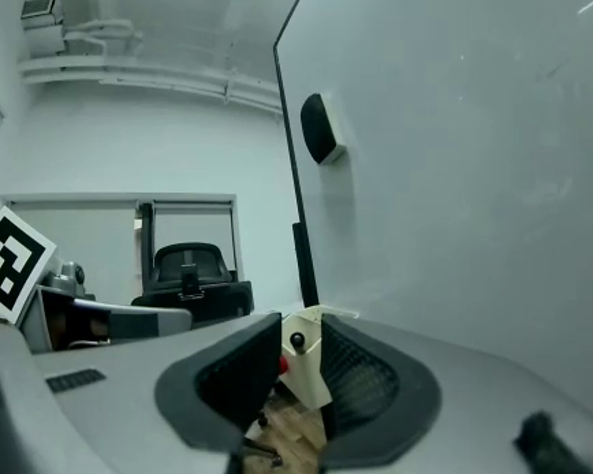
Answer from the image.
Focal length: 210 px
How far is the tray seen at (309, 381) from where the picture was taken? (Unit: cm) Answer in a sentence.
From the look of it, the tray seen at (309, 381) is 22.7 centimetres from the camera.
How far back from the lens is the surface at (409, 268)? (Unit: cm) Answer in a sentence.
The distance between the camera and the surface at (409, 268) comes out to 20.6 centimetres.
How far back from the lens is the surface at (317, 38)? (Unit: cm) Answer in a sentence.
From the viewpoint of this photo, the surface at (317, 38) is 29.4 centimetres away.
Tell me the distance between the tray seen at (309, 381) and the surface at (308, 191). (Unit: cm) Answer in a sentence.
The distance of the tray seen at (309, 381) from the surface at (308, 191) is about 30.2 centimetres.
